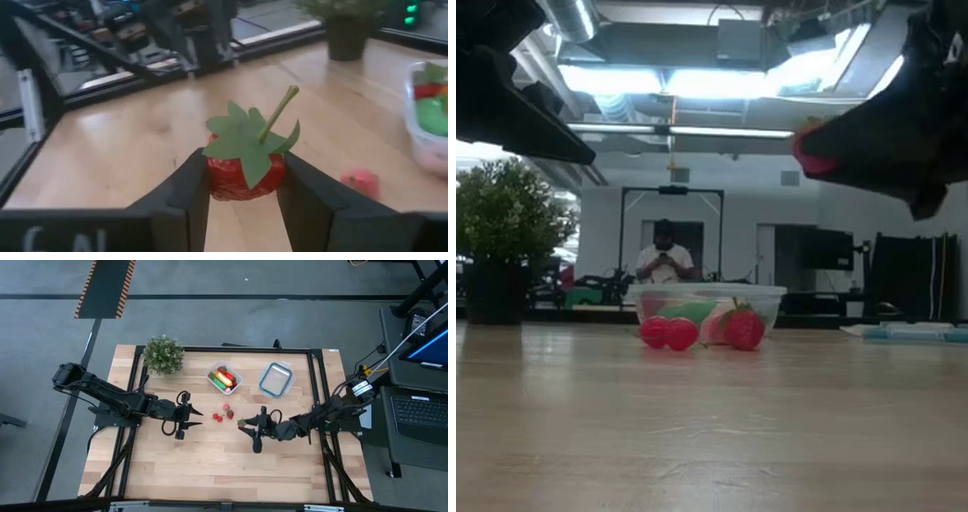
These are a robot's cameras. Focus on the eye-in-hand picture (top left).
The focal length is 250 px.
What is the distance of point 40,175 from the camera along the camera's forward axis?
1.193ft

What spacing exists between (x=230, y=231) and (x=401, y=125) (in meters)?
0.247

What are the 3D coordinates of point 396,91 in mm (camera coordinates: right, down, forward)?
(259, -53, 375)

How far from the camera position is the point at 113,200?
290 mm

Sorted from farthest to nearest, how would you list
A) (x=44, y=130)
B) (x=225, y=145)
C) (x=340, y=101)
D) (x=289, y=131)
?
(x=44, y=130) > (x=340, y=101) > (x=289, y=131) > (x=225, y=145)

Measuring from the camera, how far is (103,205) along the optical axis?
286 millimetres

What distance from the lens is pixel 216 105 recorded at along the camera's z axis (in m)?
0.444

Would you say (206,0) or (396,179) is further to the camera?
(206,0)

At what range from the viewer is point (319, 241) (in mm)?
68

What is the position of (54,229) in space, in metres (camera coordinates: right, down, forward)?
(-0.023, 0.014, 0.033)

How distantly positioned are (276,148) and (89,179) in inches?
12.80

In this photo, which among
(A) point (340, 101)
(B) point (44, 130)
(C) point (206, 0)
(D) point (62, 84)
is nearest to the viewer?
(C) point (206, 0)

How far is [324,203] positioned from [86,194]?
32.1cm

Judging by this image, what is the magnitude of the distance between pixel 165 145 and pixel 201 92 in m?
0.172

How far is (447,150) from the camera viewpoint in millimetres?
207

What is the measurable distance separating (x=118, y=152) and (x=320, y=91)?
0.340 metres

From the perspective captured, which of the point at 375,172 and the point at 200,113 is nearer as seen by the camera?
the point at 375,172

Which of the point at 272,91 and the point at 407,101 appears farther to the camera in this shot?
the point at 272,91

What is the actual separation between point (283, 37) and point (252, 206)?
1.677 feet

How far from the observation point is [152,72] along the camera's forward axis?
570 millimetres

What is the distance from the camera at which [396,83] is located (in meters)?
0.393

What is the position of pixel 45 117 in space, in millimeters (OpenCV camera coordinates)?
(-374, -17, 501)

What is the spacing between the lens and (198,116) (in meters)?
0.424
